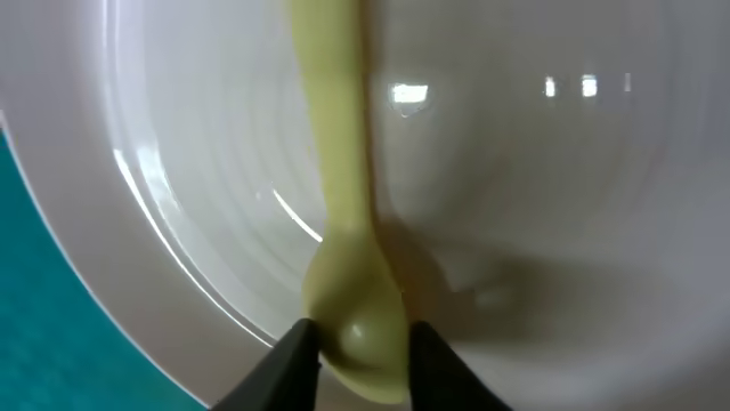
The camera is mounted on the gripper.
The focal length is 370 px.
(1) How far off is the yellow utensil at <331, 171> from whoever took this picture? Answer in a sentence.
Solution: It's about 83mm away.
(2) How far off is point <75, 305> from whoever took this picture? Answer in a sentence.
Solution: It's about 140mm away.
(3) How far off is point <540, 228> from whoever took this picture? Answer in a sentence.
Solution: It's about 80mm away.
